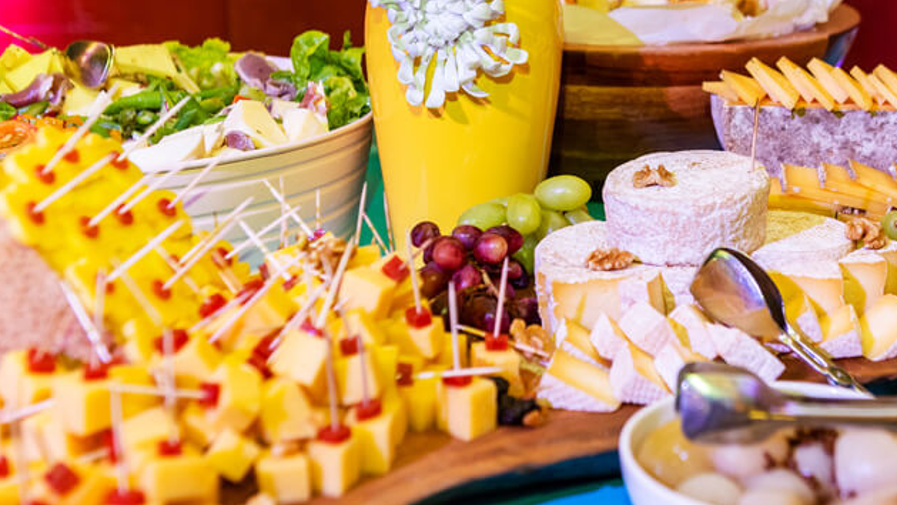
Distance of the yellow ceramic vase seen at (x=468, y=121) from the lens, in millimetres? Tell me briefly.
1090 millimeters, roughly.
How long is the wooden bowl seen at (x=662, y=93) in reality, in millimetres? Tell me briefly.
Around 228 millimeters long.
